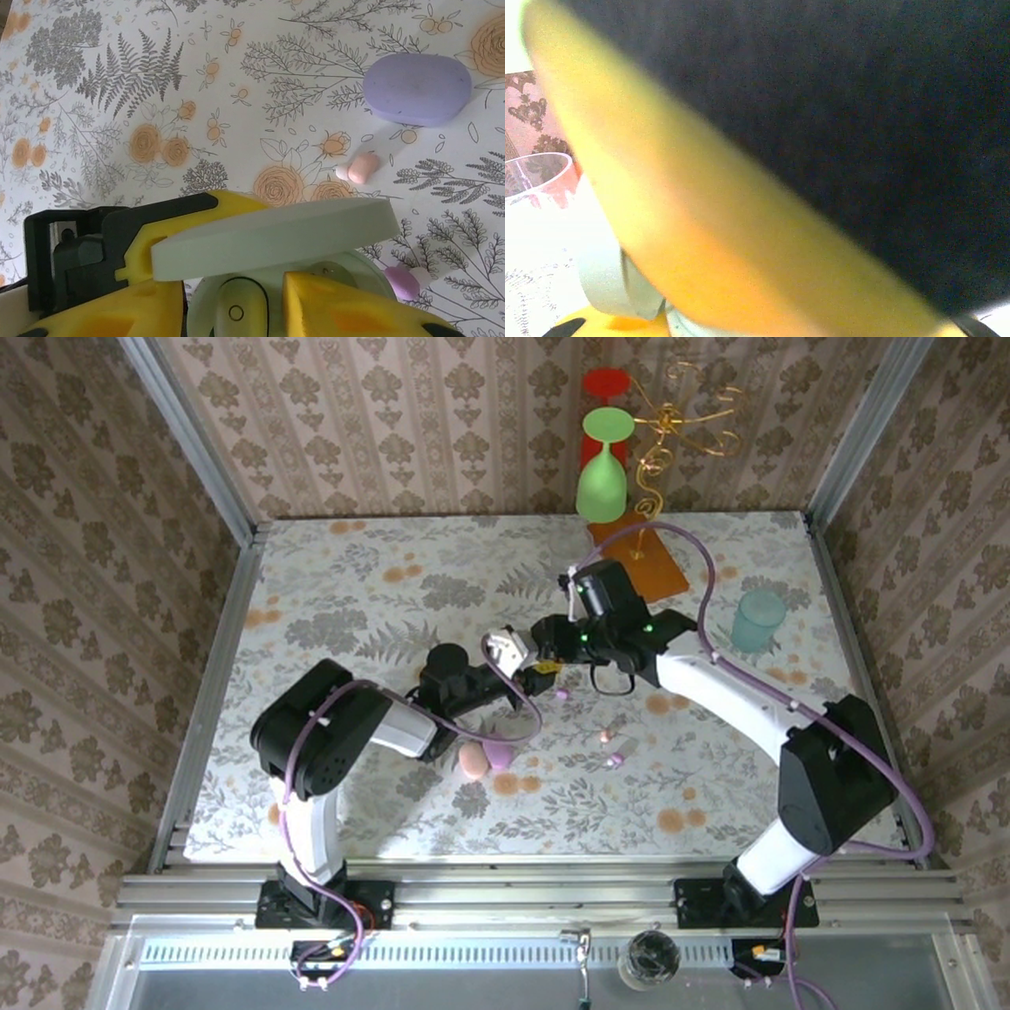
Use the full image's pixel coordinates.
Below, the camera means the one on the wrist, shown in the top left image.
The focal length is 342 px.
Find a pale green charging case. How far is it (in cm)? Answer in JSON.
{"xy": [343, 260], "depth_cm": 9.4}
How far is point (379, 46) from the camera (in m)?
0.24
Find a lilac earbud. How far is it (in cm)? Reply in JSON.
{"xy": [405, 282], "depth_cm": 19.8}
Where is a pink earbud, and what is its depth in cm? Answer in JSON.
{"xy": [364, 169], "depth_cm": 22.1}
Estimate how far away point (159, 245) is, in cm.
8.1
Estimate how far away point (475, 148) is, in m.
0.20
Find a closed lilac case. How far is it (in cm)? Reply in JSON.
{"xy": [418, 88], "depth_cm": 20.0}
